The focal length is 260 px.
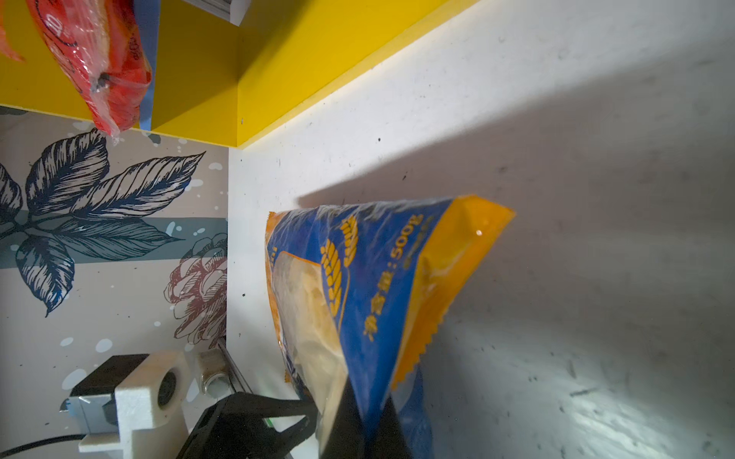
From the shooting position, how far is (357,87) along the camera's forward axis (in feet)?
0.71

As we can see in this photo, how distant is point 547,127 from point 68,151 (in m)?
0.71

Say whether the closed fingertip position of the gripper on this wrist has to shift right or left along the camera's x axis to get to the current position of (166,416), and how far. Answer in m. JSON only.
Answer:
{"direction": "left", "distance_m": 0.123}

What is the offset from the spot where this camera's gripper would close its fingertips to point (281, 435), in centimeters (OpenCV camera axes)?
(-7.3, 11.7, 12.6)

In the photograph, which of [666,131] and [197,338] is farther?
[197,338]

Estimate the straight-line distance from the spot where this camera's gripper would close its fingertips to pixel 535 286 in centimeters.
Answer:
8.4

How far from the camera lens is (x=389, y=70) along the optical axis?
0.19 m

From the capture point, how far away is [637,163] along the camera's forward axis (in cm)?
9.2

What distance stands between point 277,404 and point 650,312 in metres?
0.23

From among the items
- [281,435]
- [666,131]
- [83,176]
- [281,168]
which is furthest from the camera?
[83,176]

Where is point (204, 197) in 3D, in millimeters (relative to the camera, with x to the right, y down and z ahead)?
(-370, -62, 594)

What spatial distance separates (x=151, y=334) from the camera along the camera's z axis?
0.54 metres

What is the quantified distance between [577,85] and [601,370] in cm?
10.7

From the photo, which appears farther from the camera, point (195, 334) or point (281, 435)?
point (195, 334)

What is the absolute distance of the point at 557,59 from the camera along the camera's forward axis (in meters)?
0.11

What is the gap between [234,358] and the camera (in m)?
0.52

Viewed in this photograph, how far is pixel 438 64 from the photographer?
155 mm

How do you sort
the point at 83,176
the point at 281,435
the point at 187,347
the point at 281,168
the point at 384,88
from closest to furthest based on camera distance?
the point at 384,88
the point at 281,435
the point at 281,168
the point at 83,176
the point at 187,347

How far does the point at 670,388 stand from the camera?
0.289 feet

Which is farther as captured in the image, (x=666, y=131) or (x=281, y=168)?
(x=281, y=168)

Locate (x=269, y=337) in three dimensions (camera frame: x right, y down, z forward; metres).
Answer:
(-0.139, 0.150, 0.373)

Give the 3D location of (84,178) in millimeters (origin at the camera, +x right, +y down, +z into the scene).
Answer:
(-517, -83, 474)

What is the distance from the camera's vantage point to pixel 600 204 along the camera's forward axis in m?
0.10

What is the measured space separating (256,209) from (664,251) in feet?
1.42

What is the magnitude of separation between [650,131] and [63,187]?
737 millimetres

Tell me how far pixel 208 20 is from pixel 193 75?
0.09 m

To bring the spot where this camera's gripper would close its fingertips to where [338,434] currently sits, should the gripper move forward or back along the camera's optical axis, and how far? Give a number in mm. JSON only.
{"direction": "back", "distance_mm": 32}
